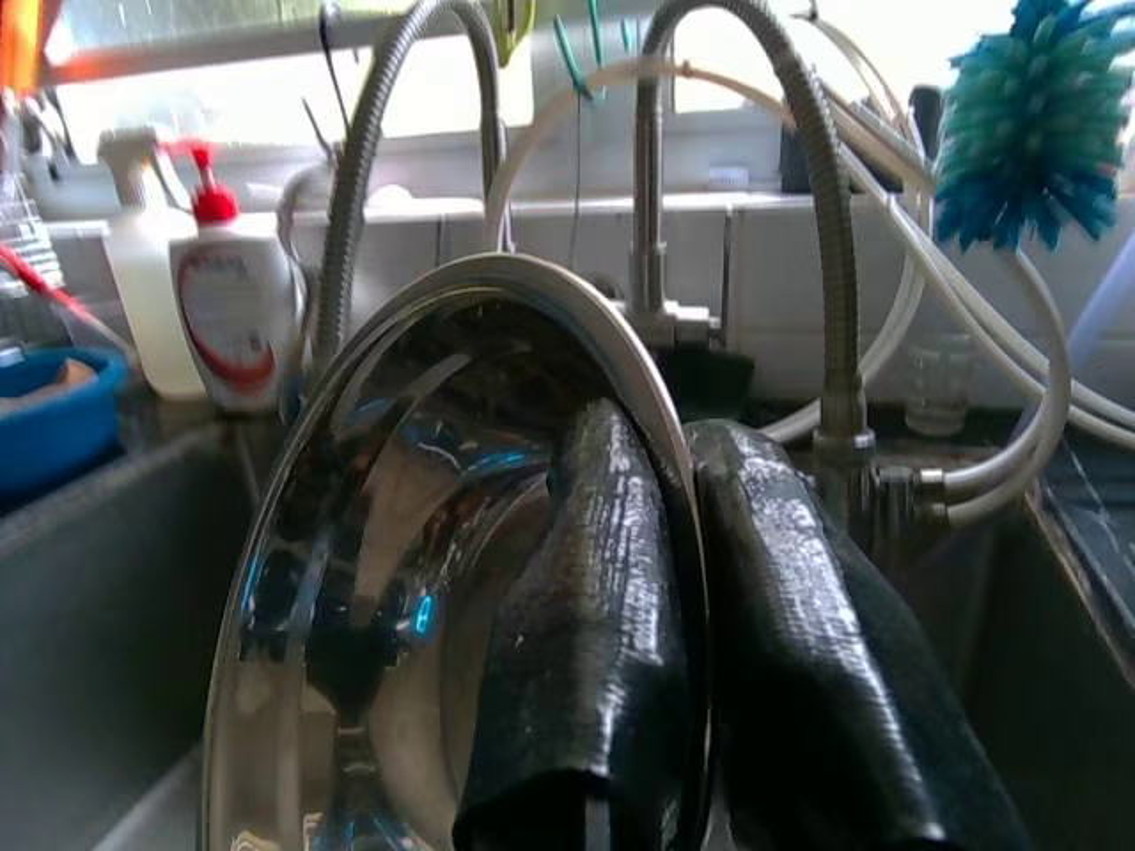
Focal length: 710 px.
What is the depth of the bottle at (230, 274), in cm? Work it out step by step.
Physical span ≈ 19.7 cm
Opposite edges: (189, 142), (273, 408)
Span in pixels = √((273 - 189)² + (408 - 142)²) = 279 px
Distance = focal length · physical span / span in pixels = 710 · 19.7 / 279 = 50.1 cm
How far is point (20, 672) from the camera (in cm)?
40.1
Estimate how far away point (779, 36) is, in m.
0.280
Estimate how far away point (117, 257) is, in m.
0.553
